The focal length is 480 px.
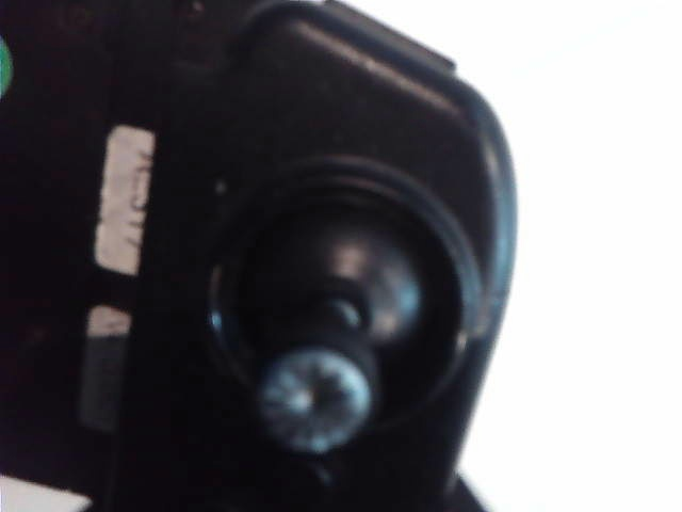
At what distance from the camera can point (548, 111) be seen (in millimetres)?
88

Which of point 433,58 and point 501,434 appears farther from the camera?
point 501,434

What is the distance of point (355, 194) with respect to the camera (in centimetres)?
6.0

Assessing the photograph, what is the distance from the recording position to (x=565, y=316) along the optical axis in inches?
3.88

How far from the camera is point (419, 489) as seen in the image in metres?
0.066

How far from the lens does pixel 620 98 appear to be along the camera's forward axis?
8.6 cm

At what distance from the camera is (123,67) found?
0.066 m

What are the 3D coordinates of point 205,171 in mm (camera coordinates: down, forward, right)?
(-11, 62, -18)

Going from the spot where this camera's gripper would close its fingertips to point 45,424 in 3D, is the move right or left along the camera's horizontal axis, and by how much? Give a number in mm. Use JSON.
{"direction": "left", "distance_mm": 39}

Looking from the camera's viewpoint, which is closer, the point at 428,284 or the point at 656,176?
the point at 428,284

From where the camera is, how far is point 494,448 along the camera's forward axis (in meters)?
0.109

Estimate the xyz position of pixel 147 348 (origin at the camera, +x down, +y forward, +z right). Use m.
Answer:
(0.012, 0.065, -0.026)

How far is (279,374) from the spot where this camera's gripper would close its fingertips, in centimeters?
4.5

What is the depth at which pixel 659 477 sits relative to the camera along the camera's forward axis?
0.106m

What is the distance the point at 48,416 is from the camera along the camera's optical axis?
0.077m

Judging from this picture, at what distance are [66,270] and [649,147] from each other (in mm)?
100

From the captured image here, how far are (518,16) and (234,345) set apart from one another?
72mm

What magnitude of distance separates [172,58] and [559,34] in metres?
0.064

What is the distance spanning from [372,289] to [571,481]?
0.267 feet

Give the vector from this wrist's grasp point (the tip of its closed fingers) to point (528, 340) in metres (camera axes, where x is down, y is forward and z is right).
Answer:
(-0.019, 0.005, 0.046)

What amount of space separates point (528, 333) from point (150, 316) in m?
0.073

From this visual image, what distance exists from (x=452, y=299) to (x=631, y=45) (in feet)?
0.195

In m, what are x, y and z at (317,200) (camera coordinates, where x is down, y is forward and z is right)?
(-0.007, 0.060, -0.004)

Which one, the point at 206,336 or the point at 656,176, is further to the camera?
the point at 656,176
